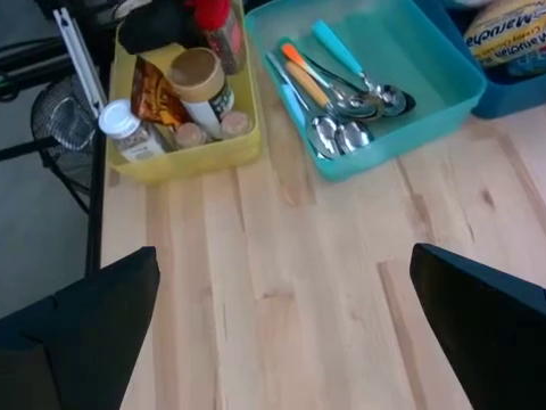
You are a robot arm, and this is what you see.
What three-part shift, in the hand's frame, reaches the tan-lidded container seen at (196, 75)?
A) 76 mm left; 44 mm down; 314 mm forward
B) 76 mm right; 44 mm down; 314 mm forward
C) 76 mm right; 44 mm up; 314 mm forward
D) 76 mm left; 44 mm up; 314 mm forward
D) 76 mm left; 44 mm up; 314 mm forward
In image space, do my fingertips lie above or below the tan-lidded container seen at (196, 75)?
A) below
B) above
A) below
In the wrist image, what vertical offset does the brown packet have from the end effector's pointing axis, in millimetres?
15 mm up.
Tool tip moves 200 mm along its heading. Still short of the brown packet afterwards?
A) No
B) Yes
B) Yes
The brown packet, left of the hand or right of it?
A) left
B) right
A) left
